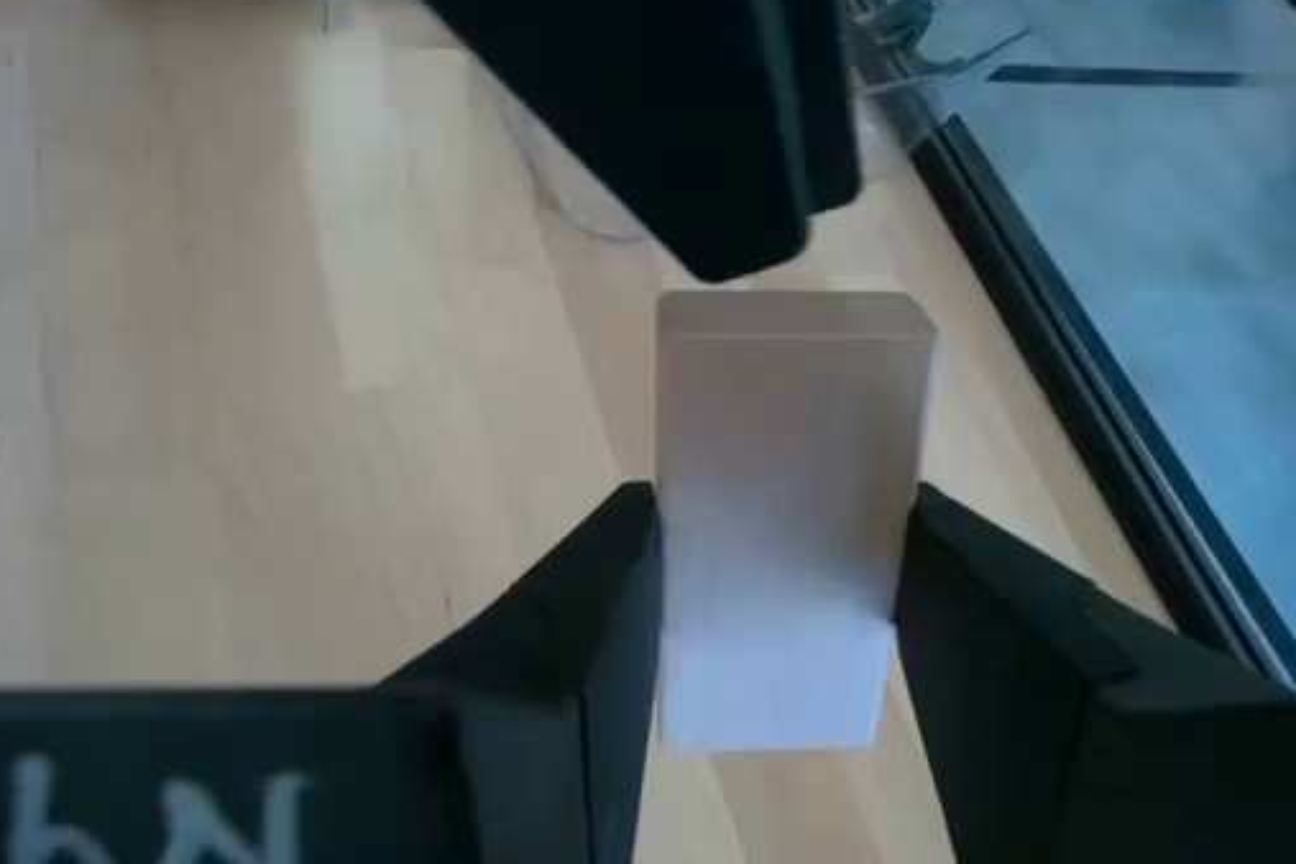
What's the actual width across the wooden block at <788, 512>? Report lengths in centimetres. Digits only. 3
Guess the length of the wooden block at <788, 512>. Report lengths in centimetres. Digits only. 6
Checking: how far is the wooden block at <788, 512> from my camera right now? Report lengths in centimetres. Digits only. 10
